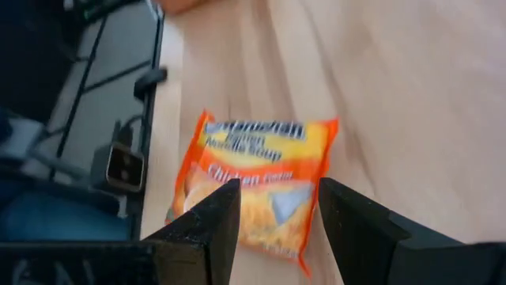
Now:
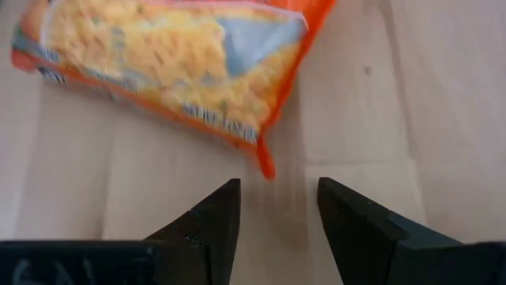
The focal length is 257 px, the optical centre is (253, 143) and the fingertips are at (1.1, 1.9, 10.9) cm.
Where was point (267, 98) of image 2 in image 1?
[300, 232]
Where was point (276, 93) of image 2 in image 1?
[304, 228]
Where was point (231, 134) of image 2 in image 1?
[284, 256]
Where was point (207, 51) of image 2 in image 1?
[265, 212]
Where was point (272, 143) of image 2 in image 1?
[309, 260]
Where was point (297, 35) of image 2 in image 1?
[310, 192]
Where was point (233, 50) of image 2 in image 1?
[278, 209]
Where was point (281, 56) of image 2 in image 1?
[302, 207]
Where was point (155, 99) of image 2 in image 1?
[244, 241]
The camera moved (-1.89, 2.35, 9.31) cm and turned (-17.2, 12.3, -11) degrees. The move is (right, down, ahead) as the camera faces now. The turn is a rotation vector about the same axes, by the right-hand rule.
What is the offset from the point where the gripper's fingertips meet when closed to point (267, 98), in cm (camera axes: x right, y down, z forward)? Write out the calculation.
In image 1: (300, 232)
Lens distortion: small
Corrected for the turn = (300, 232) rotated by (17.2, -12.3, 11) degrees = (234, 153)
Parallax in y = 153 - 98 = 55 px
Pixels from centre = 153 - 143 = 10 px
Depth = (focal length * move down - pixels from centre * move ahead) / parallax = (257 * 2.35 - 10 * 9.31) / 55 = (603.95 - 93.1) / 55 = 510.85 / 55 = 9.3 cm
Right of the camera = (x - centre x) * depth / focal length = (267 - 253) * 9.3 / 257 = 0.5 cm
Down from the camera = (y - centre y) * depth / focal length = (98 - 143) * 9.3 / 257 = -1.6 cm
From the fingertips = (right, down, depth) - fingertips = (0.5, -1.6, 9.3) - (1.1, 1.9, 10.9) = (-0.6, -3.5, -1.6) cm
Between the fingers? no
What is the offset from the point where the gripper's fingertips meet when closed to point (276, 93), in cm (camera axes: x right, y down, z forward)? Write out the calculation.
In image 1: (304, 228)
Lens distortion: small
Corrected for the turn = (304, 228) rotated by (17.2, -12.3, 11) degrees = (238, 150)
Parallax in y = 150 - 93 = 57 px
Pixels from centre = 150 - 143 = 7 px
Depth = (focal length * move down - pixels from centre * move ahead) / parallax = (257 * 2.35 - 7 * 9.31) / 57 = (603.95 - 65.17) / 57 = 538.78 / 57 = 9.5 cm
Right of the camera = (x - centre x) * depth / focal length = (276 - 253) * 9.5 / 257 = 0.9 cm
Down from the camera = (y - centre y) * depth / focal length = (93 - 143) * 9.5 / 257 = -1.8 cm
From the fingertips = (right, down, depth) - fingertips = (0.9, -1.8, 9.5) - (1.1, 1.9, 10.9) = (-0.2, -3.7, -1.4) cm
Between the fingers? no
